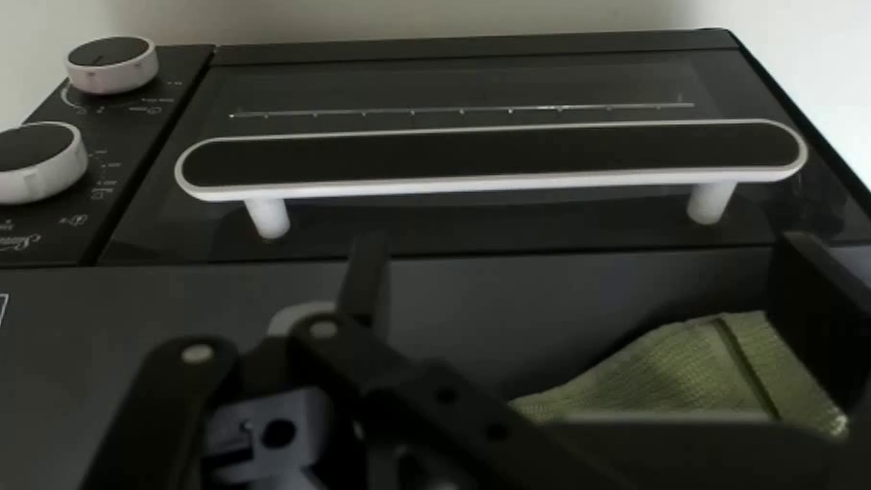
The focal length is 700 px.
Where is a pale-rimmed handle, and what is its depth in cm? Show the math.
Location: (495, 156)
Opposite edges: (181, 188), (803, 167)
Size in pixels = √((803 - 181)² + (188 - 167)²) = 622 px
Physical size ≈ 19.8 cm
Distance from the camera = focal length × physical size / size in pixels = 700 × 19.8 / 622 = 22.3 cm
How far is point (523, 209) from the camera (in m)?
0.27
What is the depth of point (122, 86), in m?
0.34
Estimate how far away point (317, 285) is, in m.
0.25
